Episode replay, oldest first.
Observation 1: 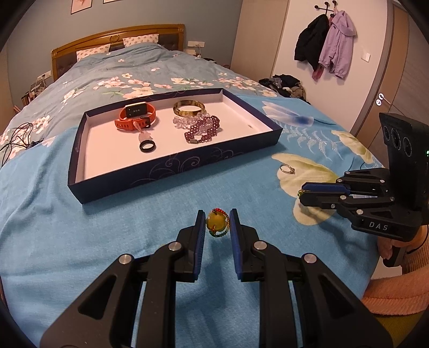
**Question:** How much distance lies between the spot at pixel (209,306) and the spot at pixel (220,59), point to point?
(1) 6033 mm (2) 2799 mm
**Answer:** (2)

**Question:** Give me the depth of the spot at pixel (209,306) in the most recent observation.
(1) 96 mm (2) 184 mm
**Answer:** (1)

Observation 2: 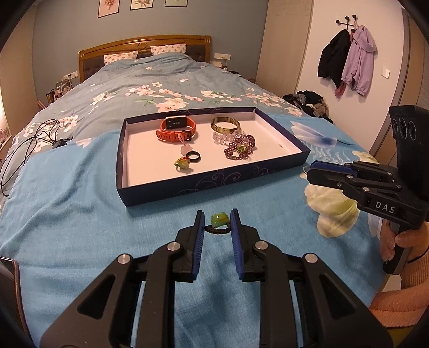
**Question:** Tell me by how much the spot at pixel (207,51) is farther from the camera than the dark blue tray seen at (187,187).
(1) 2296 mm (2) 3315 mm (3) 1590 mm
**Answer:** (3)

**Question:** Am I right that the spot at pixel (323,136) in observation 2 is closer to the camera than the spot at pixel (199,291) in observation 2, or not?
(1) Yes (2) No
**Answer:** (2)

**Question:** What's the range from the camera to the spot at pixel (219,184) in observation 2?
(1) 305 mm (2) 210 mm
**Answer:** (2)

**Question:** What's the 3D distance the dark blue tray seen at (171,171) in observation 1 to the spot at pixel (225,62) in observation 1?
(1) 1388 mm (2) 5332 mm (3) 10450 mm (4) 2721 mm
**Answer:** (4)

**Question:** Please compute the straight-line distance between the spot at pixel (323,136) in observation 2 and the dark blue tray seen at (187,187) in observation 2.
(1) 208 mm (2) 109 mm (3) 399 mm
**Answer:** (3)

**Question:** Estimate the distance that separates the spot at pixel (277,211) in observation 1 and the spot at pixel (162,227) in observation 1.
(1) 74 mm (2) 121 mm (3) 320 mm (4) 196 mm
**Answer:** (2)

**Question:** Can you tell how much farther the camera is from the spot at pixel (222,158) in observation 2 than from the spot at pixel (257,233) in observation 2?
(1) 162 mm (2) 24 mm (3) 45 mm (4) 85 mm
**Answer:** (1)

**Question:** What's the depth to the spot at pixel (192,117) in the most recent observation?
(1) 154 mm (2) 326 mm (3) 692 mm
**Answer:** (2)

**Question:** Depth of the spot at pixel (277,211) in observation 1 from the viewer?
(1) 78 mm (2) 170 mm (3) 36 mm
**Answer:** (2)

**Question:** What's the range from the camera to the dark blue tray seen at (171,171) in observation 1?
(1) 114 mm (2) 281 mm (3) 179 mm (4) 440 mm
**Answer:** (3)

